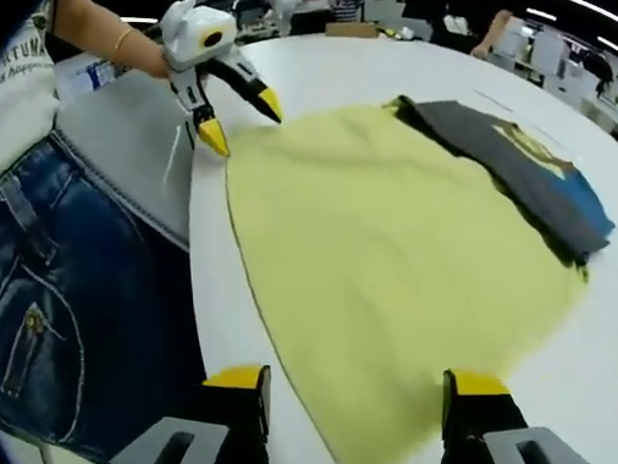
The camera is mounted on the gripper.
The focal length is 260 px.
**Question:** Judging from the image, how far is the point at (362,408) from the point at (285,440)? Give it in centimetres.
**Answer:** 4.4 centimeters

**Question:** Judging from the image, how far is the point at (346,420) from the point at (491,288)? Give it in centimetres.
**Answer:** 12.4 centimeters

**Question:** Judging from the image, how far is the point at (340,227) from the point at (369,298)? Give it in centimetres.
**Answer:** 6.1 centimeters

